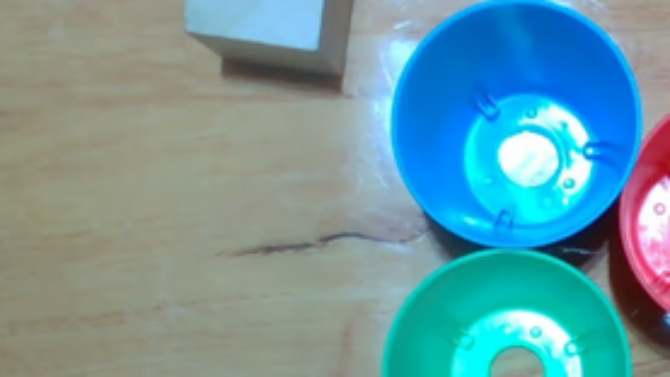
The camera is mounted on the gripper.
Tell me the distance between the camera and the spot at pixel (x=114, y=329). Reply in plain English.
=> That's 44.5 cm.
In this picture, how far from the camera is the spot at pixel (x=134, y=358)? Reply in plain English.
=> Close to 44.3 cm.
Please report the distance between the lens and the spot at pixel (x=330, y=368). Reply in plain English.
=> Close to 43.0 cm.
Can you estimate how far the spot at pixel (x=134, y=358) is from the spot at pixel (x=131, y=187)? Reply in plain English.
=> That's roughly 6.7 cm.
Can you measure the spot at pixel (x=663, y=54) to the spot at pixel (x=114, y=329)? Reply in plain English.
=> approx 24.0 cm
